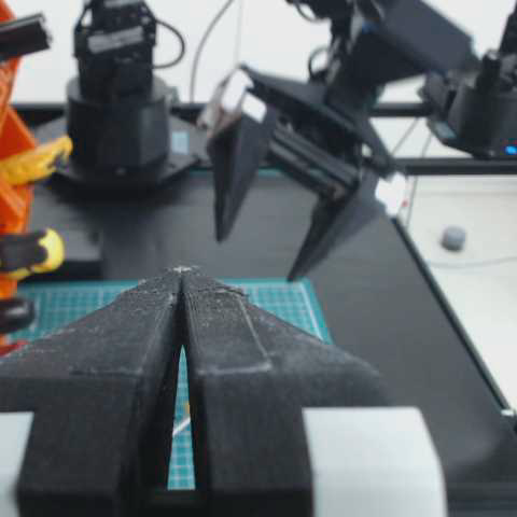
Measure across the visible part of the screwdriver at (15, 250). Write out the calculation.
True span ≈ 2.7 cm
Edge pixels: (14, 234), (19, 279)
Span in pixels = sqrt((19 - 14)^2 + (279 - 234)^2) = 45 px
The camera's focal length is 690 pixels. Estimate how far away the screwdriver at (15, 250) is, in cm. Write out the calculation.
Distance from the camera = focal length * true span / span in pixels = 690 * 2.7 / 45 = 41.4 cm
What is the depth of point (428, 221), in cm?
214.0
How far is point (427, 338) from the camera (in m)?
0.61
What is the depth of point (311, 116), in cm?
39.4
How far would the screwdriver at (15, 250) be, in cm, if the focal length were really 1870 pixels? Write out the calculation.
Distance from the camera = focal length * true span / span in pixels = 1870 * 2.7 / 45 = 112.2 cm
